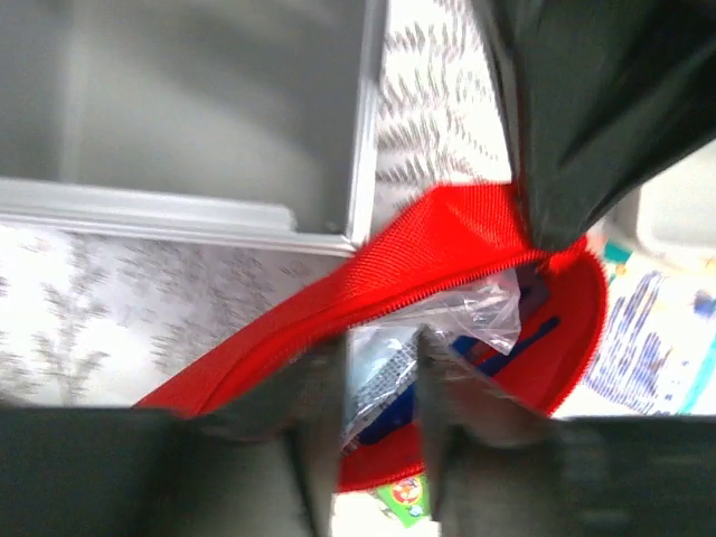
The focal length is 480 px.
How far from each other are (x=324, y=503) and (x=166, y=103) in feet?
0.730

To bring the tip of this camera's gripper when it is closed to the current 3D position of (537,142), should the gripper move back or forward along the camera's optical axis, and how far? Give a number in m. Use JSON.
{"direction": "back", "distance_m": 0.033}

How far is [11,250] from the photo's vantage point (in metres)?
0.257

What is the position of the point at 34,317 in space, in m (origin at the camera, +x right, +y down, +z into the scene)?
(-0.168, 0.025, 0.257)

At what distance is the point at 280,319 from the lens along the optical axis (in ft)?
0.443

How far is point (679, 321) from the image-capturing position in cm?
25.9

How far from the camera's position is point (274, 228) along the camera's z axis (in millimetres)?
145

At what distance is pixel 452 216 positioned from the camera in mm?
140

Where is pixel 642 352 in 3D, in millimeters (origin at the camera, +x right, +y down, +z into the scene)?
(160, 47, 259)

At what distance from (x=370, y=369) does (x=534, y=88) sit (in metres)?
0.096

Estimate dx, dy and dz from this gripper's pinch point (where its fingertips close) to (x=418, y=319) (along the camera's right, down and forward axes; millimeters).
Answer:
(12, -5, -4)

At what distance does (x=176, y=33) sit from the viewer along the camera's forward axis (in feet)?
0.825

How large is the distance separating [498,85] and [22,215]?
13.7 centimetres

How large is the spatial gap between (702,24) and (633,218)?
0.514 ft

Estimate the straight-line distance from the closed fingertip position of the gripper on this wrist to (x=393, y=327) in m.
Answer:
0.006

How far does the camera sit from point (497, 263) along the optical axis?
14.8 centimetres

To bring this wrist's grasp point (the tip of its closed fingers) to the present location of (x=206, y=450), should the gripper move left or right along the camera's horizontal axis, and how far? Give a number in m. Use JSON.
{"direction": "left", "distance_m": 0.020}

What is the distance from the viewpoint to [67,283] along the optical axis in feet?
0.844

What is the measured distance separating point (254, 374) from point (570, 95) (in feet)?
0.346

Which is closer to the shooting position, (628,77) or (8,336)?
(628,77)

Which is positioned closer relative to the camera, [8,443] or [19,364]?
[8,443]

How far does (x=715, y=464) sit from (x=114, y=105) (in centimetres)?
28.3

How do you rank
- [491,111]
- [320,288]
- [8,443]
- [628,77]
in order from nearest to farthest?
[8,443] < [628,77] < [320,288] < [491,111]

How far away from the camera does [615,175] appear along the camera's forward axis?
0.126 m

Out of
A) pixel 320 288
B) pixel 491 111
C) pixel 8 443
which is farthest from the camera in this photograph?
pixel 491 111

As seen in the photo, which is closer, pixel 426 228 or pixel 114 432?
pixel 114 432

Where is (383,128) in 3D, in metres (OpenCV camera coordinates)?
(0.014, -0.075, 0.256)
